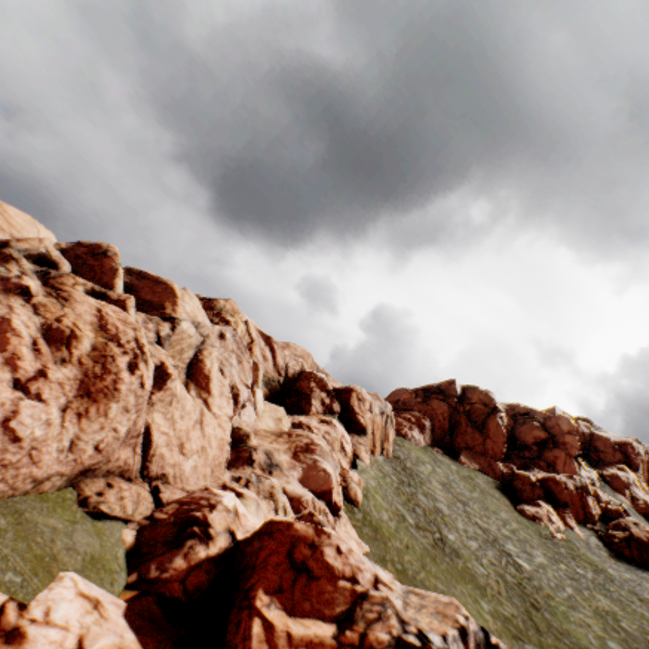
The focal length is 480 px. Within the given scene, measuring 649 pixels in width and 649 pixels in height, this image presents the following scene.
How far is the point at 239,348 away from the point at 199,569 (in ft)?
56.9

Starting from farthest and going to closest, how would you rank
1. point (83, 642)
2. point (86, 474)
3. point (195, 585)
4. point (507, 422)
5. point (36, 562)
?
point (507, 422)
point (86, 474)
point (195, 585)
point (36, 562)
point (83, 642)

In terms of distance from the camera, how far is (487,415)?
64040 millimetres

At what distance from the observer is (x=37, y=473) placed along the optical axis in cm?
1306

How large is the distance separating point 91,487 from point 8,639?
16.2ft

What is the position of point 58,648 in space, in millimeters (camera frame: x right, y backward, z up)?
(-5316, -9900, -6605)

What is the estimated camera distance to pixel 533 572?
37.5 metres

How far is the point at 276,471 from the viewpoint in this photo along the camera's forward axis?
88.5ft

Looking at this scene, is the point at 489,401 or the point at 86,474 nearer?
the point at 86,474

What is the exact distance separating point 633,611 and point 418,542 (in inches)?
850

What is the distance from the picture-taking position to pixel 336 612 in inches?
488

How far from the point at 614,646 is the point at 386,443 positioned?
2341 cm

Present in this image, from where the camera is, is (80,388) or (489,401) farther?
(489,401)

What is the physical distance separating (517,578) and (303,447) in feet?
69.3

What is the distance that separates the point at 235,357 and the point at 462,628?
19696 millimetres

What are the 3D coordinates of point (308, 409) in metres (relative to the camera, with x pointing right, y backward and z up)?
(-1.19, -41.06, -7.51)

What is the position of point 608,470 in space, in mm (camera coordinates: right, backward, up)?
(45474, -71196, -23527)

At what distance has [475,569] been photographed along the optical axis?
3414cm

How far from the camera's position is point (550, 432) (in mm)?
69761

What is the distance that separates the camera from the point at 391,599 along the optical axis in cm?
1295

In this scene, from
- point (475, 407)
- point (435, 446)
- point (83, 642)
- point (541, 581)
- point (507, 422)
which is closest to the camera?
point (83, 642)

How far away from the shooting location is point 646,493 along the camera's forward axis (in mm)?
72118

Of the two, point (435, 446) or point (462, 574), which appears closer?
point (462, 574)
